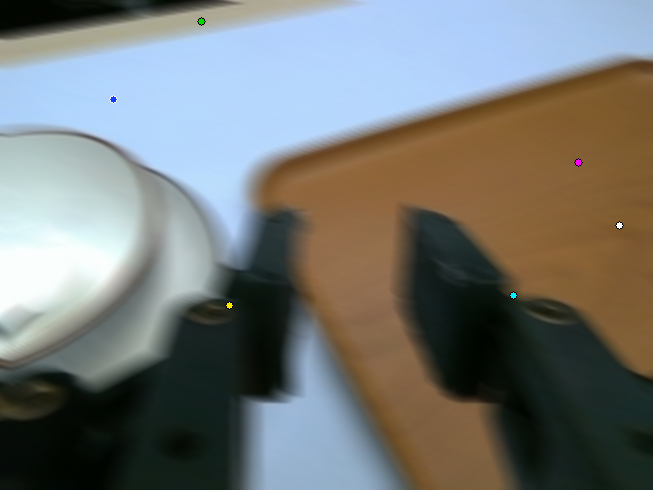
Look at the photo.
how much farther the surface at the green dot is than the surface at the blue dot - 4.9 inches
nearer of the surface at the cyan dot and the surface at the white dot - the surface at the cyan dot
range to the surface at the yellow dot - 3.0 inches
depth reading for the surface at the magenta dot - 11.7 inches
